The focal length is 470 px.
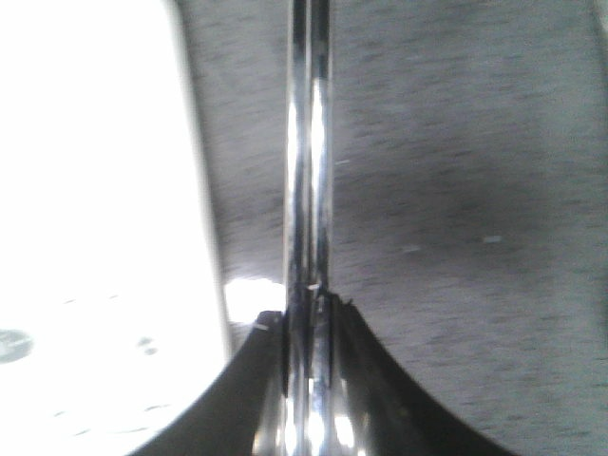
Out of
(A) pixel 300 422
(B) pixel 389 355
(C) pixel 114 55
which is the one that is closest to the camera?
(B) pixel 389 355

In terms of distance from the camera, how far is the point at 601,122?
0.734 feet

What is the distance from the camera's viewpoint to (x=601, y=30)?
22.1 cm

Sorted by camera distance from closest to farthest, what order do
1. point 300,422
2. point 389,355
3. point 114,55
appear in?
1. point 389,355
2. point 300,422
3. point 114,55

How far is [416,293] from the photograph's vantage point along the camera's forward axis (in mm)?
229

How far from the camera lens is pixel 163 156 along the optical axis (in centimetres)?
22.4

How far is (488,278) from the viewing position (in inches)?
9.00

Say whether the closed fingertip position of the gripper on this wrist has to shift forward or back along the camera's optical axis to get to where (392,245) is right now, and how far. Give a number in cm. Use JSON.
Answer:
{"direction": "forward", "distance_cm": 11.2}

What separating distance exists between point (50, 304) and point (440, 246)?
0.628ft

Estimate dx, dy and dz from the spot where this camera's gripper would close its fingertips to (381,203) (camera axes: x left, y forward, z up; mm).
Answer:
(-36, 110, 38)

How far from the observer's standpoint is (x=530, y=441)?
23.4 centimetres

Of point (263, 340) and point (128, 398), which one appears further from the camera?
point (128, 398)

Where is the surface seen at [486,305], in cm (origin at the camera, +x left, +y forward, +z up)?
(-9.0, 22.9, -4.3)

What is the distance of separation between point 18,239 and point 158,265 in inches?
2.68

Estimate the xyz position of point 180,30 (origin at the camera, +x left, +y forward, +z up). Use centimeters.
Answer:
(5.7, 22.2, 8.8)

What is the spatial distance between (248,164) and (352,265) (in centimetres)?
7.1

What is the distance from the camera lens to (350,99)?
8.82 inches

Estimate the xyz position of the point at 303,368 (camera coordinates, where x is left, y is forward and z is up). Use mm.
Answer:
(-1, 122, -39)

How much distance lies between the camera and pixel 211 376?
0.755 feet

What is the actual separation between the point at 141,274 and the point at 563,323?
0.680 feet

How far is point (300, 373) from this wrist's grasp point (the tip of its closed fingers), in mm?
11

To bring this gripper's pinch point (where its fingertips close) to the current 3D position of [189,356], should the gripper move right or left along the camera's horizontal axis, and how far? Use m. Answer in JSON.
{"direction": "left", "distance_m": 0.058}

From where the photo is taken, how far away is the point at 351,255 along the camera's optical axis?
0.229 metres

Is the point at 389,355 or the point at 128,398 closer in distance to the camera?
the point at 389,355

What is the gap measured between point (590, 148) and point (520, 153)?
1.31 inches

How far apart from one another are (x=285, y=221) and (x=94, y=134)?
100 millimetres
